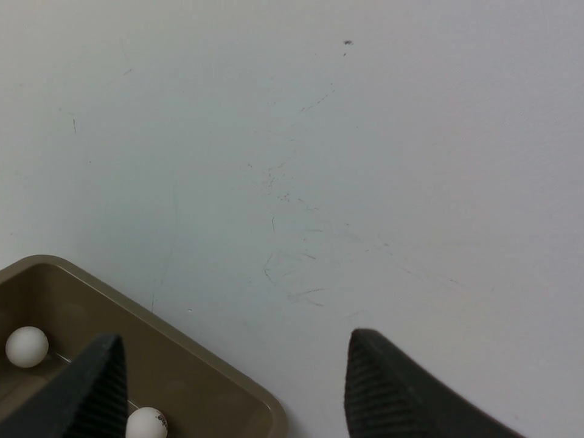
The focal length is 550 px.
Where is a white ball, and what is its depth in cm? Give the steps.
Position in the image: (28, 341)
Edges: (27, 326), (27, 367)
Size in pixels = 367 - 326 = 41 px
True size: about 4.1 cm
Depth = focal length * true size / size in pixels = 550 * 4.1 / 41 = 55.0 cm
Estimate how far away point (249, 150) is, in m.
0.45
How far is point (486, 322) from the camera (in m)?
0.42
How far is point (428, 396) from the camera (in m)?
0.09
